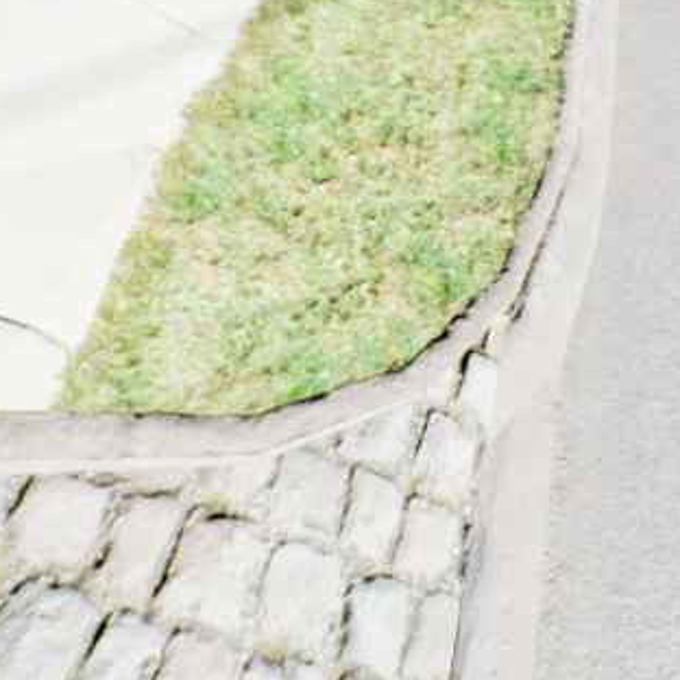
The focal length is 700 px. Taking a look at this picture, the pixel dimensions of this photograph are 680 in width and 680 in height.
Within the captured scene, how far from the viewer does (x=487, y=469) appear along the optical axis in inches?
123

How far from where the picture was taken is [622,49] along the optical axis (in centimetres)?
515

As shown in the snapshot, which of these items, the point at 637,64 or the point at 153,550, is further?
the point at 637,64

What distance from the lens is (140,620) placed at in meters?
2.39

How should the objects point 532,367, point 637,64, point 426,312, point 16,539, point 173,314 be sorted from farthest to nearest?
point 637,64
point 532,367
point 426,312
point 173,314
point 16,539

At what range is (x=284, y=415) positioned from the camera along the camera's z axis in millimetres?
2756

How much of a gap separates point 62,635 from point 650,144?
454 cm

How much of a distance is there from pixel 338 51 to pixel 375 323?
159 centimetres

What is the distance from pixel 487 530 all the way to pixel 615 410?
41.8 inches

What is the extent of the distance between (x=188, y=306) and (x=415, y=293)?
3.38ft

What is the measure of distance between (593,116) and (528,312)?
6.37ft

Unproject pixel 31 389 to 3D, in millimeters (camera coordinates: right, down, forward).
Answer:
(-978, 135, 2452)

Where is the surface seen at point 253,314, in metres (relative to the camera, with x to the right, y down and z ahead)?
(-0.33, -0.12, 2.86)

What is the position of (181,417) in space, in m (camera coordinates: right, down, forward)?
(-0.54, 0.25, 2.61)

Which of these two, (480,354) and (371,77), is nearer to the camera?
(480,354)

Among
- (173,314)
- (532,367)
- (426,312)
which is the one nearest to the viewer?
(173,314)

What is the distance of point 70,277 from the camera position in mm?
2628

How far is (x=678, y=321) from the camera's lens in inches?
159

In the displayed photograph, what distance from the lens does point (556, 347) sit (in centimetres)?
356

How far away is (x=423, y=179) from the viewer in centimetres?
352

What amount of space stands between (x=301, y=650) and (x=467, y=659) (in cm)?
66

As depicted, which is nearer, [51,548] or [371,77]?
[51,548]

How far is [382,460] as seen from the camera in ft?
9.61
